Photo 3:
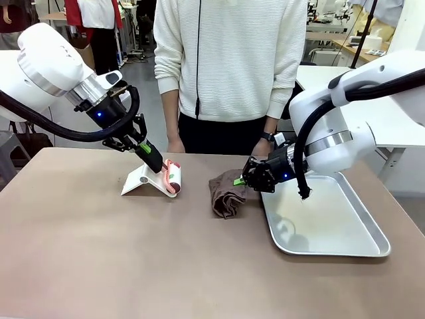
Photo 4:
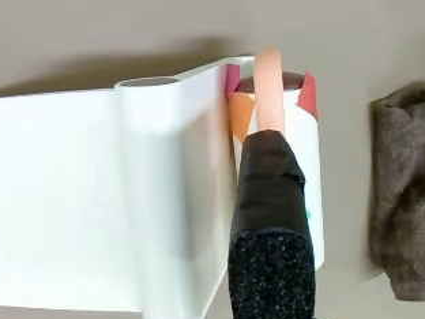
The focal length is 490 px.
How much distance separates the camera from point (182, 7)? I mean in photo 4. 25.4cm
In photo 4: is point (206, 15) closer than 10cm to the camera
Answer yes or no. no
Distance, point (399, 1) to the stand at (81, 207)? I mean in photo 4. 26.8cm
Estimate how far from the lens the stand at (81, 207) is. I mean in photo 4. 20.9cm
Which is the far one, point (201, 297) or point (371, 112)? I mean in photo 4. point (371, 112)
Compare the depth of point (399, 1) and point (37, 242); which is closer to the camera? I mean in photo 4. point (37, 242)
